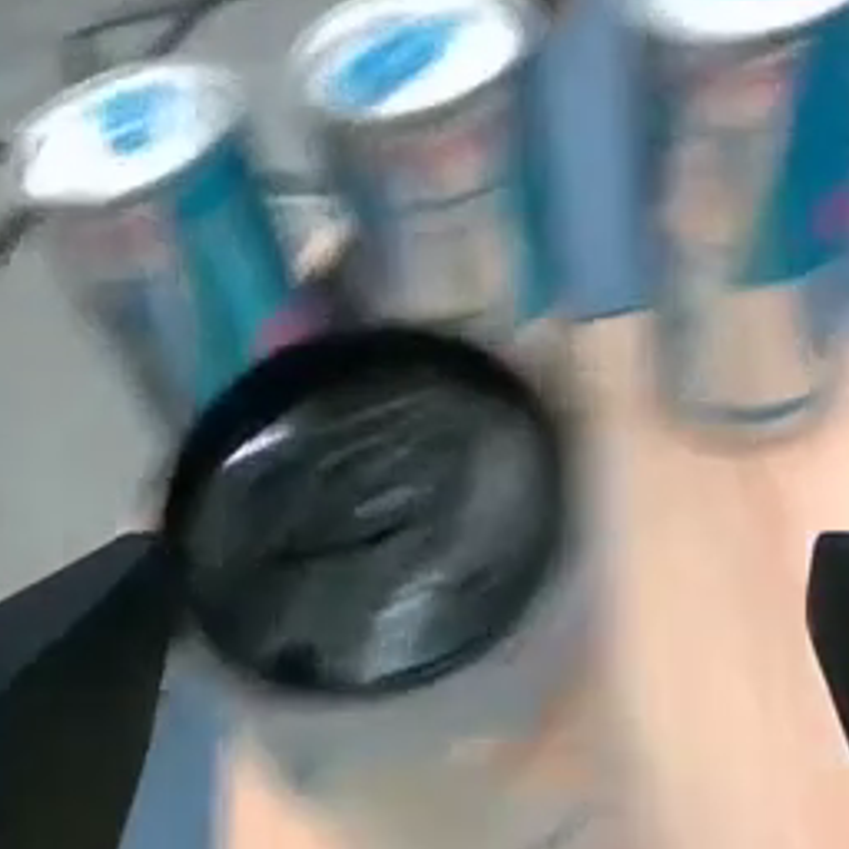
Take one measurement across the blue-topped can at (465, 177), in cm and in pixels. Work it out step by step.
Real size ≈ 4.9 cm
Opposite edges: (330, 186), (542, 172)
Size in the image = sqrt((542 - 330)^2 + (186 - 172)^2) = 212 px
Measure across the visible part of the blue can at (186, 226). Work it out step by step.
Real size ≈ 5.0 cm
Opposite edges: (72, 285), (267, 185)
Size in the image = sqrt((267 - 72)^2 + (285 - 185)^2) = 219 px
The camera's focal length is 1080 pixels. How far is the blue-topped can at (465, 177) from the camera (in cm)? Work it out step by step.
Depth = focal length * real size / size in the image = 1080 * 4.9 / 212 = 25.0 cm
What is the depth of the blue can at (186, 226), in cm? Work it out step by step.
Depth = focal length * real size / size in the image = 1080 * 5.0 / 219 = 24.7 cm
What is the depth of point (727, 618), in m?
0.28
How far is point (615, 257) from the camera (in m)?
0.45
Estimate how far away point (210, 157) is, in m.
0.24
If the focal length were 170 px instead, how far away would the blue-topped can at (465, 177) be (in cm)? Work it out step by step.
Depth = focal length * real size / size in the image = 170 * 4.9 / 212 = 3.9 cm
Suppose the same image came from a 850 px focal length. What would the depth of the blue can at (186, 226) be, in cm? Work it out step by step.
Depth = focal length * real size / size in the image = 850 * 5.0 / 219 = 19.4 cm
